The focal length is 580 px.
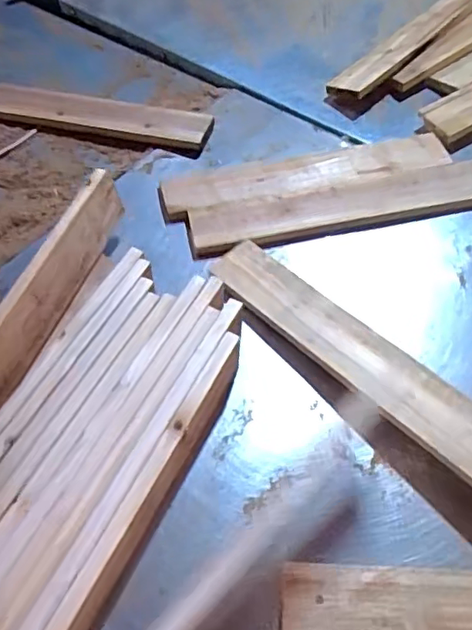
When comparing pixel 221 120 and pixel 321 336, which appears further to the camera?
pixel 221 120

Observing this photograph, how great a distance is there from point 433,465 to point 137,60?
93.8cm

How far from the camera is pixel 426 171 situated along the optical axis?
35.28 inches

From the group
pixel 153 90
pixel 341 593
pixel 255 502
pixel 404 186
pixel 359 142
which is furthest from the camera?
pixel 153 90

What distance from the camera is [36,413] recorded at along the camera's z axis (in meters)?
0.622

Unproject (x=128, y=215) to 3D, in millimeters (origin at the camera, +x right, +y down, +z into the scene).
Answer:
(-162, -150, 866)

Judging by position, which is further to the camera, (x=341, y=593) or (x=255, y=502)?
(x=255, y=502)

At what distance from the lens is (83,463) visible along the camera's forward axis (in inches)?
23.51

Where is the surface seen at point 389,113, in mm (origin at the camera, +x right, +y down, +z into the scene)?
(276, -361, 1008)

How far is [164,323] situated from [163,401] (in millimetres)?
97

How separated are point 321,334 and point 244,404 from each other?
13.0 cm

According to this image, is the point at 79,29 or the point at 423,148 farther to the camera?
the point at 79,29

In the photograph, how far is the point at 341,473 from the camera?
2.189ft

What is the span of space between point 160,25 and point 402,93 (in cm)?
51.8

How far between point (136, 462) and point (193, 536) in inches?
4.34

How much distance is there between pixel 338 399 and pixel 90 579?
1.069 feet

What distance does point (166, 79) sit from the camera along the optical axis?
1.115 meters

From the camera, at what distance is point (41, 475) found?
587 millimetres

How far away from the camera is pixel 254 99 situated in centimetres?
103.6

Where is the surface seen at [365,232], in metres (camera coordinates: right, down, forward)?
(0.195, -0.125, 0.852)

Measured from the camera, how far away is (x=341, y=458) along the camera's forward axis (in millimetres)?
673

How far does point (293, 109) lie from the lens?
3.371ft

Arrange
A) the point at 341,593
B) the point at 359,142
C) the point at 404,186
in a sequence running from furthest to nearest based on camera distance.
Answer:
the point at 359,142 → the point at 404,186 → the point at 341,593
